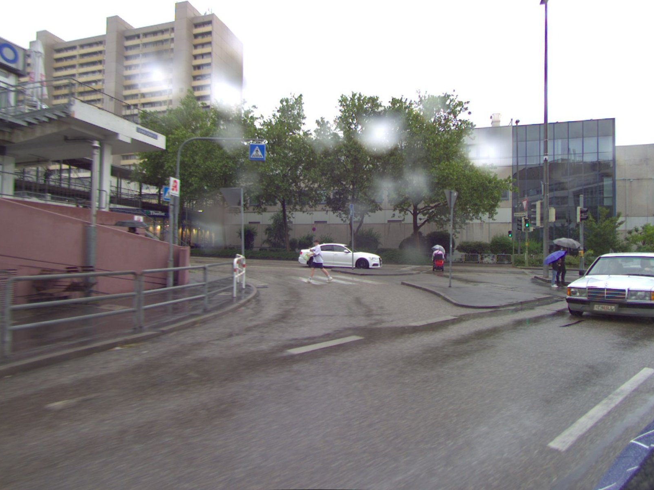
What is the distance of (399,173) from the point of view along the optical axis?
3370 centimetres

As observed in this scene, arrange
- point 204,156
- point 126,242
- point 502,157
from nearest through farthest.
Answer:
1. point 126,242
2. point 204,156
3. point 502,157

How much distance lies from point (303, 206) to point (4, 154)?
2904cm

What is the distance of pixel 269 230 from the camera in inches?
1956

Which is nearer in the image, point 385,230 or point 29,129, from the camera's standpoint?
point 29,129

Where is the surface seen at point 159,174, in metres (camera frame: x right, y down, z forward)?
(-18.41, -7.43, 44.18)

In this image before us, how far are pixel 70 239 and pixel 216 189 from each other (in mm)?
28942

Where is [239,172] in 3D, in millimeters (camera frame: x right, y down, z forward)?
(-8387, -6705, 38681)

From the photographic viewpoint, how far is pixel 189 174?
1506 inches

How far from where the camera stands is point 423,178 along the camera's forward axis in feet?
100

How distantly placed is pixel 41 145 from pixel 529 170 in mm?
45167

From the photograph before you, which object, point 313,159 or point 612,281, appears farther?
point 313,159

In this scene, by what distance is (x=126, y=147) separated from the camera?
696 inches

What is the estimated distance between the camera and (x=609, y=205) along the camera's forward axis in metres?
38.6

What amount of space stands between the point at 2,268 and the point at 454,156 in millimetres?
32134

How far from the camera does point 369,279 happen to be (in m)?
16.6

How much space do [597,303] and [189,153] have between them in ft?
118

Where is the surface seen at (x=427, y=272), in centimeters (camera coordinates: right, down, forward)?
(506, 132, 2061)

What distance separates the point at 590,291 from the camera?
343 inches

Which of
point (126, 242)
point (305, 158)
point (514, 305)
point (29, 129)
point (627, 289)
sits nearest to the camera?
point (627, 289)

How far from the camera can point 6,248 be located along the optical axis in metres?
8.21

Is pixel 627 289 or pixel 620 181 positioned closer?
pixel 627 289

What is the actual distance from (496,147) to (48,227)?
153 feet
